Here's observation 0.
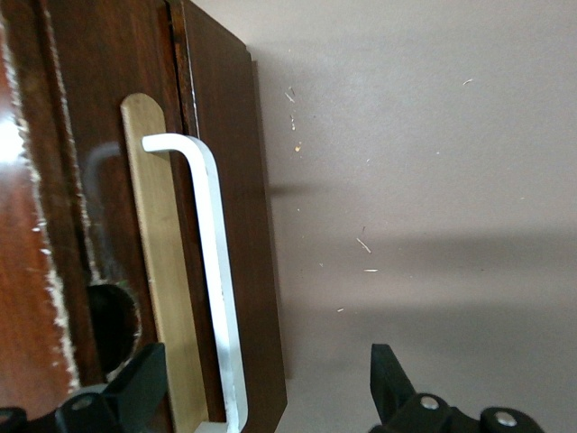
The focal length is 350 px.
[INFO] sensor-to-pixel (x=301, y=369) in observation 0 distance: 339 mm
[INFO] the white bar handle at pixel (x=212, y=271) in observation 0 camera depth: 169 mm
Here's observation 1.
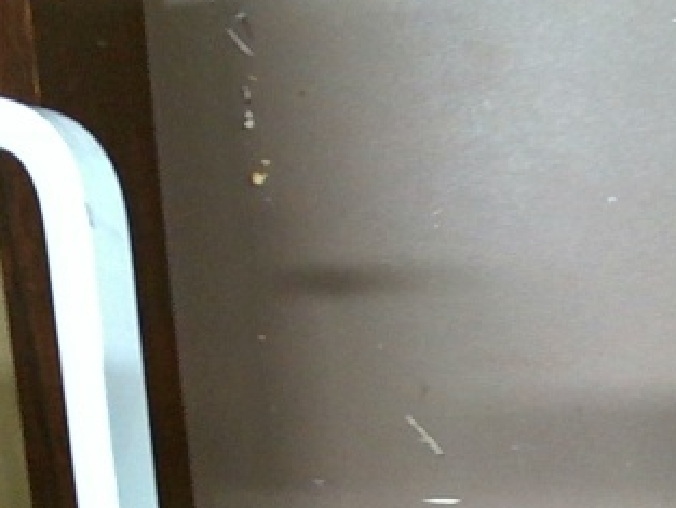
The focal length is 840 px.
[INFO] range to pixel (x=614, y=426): 250 mm
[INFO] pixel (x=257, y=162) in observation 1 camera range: 286 mm
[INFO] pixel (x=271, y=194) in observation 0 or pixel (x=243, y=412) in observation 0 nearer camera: Pixel (x=243, y=412) in observation 0
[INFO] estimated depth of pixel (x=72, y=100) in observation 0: 134 mm
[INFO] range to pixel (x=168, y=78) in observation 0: 190 mm
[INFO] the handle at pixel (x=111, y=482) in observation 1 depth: 138 mm
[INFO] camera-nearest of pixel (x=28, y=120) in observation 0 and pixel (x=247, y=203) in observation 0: Pixel (x=28, y=120) in observation 0
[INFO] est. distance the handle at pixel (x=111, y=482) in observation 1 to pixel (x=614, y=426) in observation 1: 168 mm
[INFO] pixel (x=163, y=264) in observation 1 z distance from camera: 289 mm
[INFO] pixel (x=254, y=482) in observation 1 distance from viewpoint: 292 mm
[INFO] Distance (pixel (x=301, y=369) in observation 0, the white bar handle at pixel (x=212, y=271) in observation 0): 213 mm
